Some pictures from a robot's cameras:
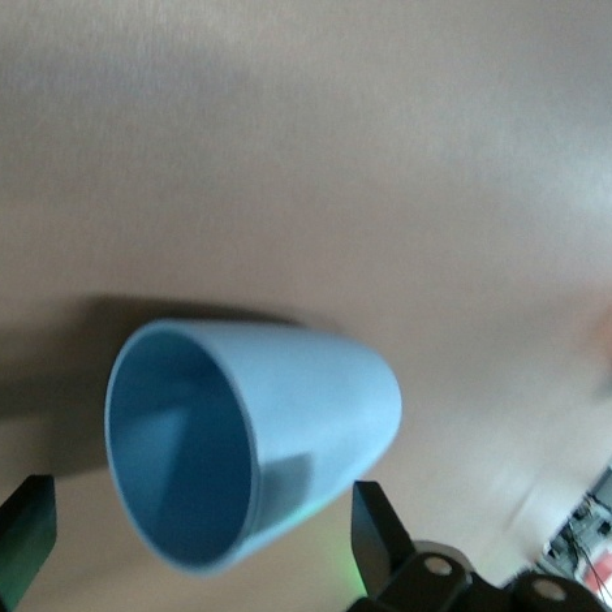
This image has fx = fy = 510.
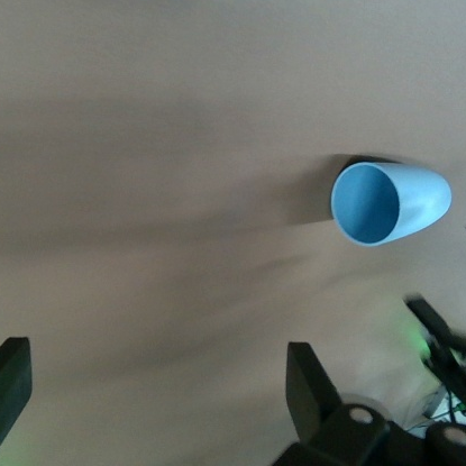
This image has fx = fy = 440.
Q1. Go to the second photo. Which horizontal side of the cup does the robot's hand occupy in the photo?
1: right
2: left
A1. 2

